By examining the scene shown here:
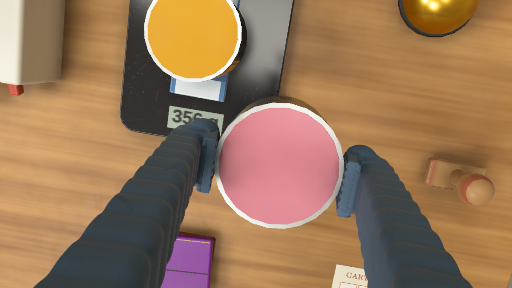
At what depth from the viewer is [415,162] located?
1.536 ft

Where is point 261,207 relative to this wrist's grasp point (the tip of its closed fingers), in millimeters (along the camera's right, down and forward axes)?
(-12, 28, -14)

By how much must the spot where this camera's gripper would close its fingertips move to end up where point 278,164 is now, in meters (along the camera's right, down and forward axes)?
(-0.001, -0.002, -0.021)

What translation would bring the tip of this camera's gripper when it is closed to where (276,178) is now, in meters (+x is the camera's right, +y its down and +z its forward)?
(-0.002, 0.008, -0.019)

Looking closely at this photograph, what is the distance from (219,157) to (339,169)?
8.1cm

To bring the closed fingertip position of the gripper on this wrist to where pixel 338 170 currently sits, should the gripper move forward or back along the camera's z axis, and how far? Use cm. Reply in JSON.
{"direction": "back", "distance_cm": 2.2}

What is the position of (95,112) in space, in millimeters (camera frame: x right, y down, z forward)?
(-184, -36, 479)

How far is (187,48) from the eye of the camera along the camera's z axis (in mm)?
374

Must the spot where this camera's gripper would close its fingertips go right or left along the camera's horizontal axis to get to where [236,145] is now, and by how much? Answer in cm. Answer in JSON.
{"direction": "left", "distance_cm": 2.9}

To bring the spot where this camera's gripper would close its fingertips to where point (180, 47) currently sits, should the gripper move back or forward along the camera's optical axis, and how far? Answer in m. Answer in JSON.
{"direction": "forward", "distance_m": 0.072}

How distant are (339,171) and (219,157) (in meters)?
0.081

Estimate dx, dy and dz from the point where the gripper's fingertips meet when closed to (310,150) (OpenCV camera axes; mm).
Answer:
(20, -11, -24)

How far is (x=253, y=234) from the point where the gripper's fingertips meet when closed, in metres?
0.216

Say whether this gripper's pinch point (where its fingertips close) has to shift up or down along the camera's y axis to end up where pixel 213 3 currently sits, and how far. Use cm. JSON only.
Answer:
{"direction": "up", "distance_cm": 13.9}

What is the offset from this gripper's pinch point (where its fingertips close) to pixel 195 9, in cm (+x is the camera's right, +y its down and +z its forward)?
(-6.9, -13.4, 6.5)

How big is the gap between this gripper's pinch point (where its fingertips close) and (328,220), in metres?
0.211

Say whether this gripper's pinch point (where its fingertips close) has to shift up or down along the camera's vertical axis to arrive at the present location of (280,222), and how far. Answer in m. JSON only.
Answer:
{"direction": "down", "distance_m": 0.039}

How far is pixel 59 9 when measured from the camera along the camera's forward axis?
44.4cm

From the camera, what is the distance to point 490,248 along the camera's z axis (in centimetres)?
48.3

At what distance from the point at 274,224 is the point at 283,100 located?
87 millimetres
